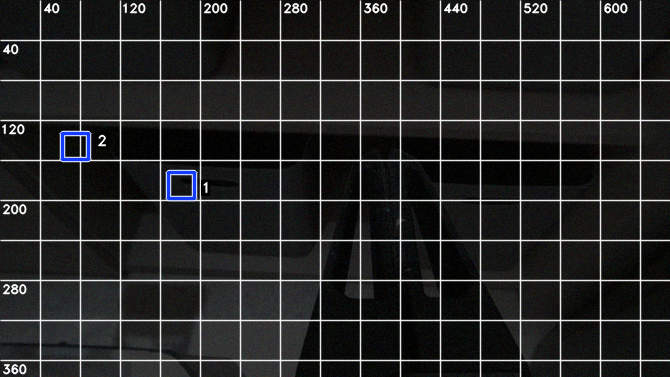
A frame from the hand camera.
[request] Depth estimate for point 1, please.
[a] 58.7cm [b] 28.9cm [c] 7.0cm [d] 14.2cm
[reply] a
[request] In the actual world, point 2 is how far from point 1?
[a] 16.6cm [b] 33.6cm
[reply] a
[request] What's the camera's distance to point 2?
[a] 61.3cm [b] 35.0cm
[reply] a
